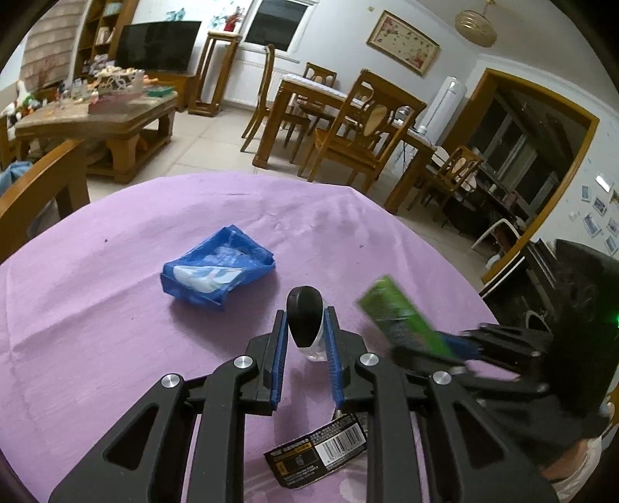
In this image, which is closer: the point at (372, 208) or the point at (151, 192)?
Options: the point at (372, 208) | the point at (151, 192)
the point at (151, 192)
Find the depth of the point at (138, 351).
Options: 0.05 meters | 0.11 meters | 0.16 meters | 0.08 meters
0.11 meters
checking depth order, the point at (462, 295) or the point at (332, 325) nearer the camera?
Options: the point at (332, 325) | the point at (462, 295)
the point at (332, 325)
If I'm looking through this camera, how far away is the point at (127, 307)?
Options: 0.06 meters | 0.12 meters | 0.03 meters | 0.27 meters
0.12 meters
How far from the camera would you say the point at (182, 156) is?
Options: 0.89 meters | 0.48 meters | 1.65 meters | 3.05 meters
1.65 meters
